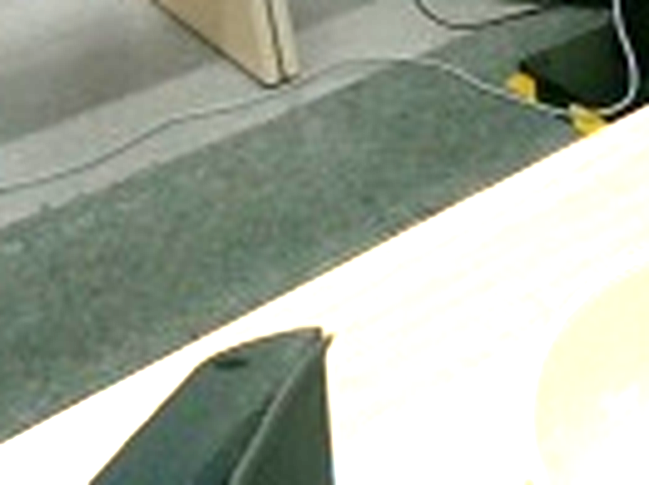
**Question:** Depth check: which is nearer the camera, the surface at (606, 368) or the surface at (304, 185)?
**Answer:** the surface at (606, 368)

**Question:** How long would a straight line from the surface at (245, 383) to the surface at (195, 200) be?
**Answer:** ~1.48 m

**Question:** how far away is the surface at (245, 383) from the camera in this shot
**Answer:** ~0.09 m

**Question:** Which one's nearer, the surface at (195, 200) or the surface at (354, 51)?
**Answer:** the surface at (195, 200)

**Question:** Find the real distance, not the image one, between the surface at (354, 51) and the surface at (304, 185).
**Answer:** ~0.36 m

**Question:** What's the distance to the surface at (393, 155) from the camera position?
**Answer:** ~1.58 m

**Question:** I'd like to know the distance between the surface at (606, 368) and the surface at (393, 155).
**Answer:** ~1.35 m

